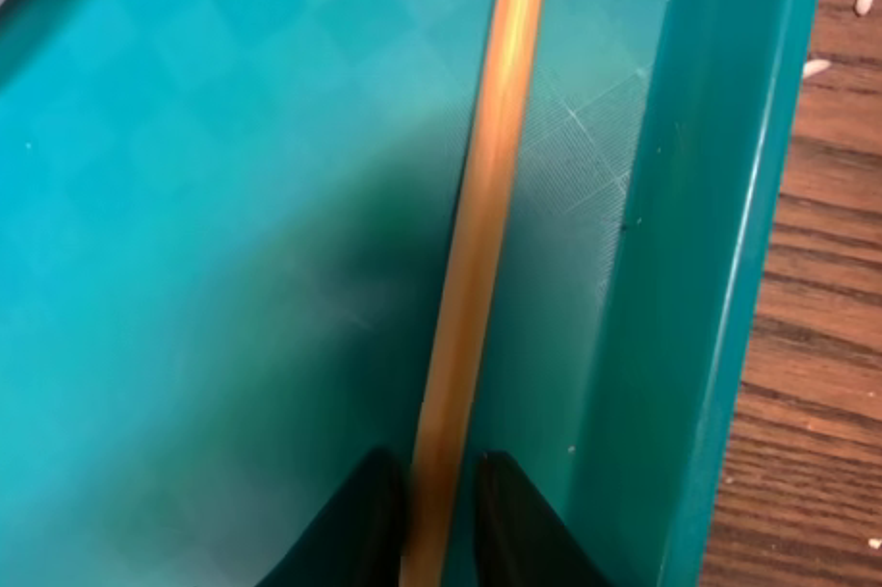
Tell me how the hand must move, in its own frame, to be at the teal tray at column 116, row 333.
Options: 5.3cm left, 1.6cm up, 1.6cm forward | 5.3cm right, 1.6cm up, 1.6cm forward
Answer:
5.3cm left, 1.6cm up, 1.6cm forward
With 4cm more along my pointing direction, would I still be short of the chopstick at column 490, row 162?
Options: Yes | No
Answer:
No
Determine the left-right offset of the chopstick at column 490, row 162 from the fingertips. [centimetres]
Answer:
0.9cm right.
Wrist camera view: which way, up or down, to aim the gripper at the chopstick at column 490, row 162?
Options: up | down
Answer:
up
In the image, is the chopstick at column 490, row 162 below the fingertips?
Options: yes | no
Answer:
no
